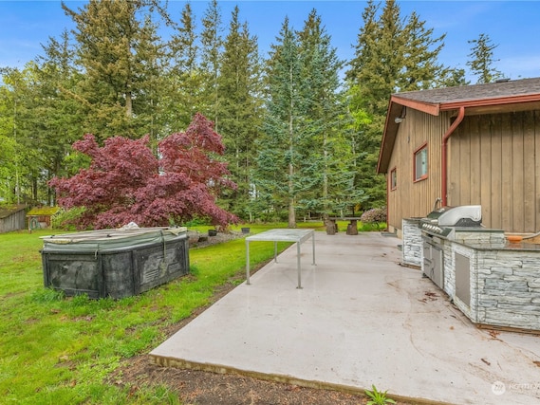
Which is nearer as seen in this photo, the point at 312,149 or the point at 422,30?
the point at 312,149

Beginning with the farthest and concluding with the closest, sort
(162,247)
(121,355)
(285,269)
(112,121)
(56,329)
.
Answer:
(112,121) > (285,269) > (162,247) > (56,329) > (121,355)

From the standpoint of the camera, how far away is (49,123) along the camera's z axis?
695 inches

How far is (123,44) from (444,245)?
58.3 ft

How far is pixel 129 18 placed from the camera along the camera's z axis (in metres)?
14.8

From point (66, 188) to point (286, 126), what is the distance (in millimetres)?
10425

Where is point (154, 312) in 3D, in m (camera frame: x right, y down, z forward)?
(-1.45, 1.37, 3.24)

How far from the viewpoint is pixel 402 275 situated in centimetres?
464

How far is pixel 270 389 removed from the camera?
6.07 feet

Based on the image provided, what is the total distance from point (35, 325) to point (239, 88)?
16893mm

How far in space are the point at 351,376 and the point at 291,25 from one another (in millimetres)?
16442

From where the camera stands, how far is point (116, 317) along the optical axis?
310cm

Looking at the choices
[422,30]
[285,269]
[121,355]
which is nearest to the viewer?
[121,355]

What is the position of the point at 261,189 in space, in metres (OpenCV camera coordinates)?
(-0.52, -0.73, 14.80)

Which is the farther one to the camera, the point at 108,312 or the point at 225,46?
the point at 225,46

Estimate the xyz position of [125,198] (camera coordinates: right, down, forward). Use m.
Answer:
(-4.05, -0.10, 7.24)

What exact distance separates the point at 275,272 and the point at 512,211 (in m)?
4.32

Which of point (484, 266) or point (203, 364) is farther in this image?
point (484, 266)

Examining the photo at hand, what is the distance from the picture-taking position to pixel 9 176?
59.0 ft

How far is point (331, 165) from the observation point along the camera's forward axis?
620 inches

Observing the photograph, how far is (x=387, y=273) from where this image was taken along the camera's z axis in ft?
15.6

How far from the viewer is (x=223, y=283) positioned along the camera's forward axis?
447cm

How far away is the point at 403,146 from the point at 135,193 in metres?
8.10
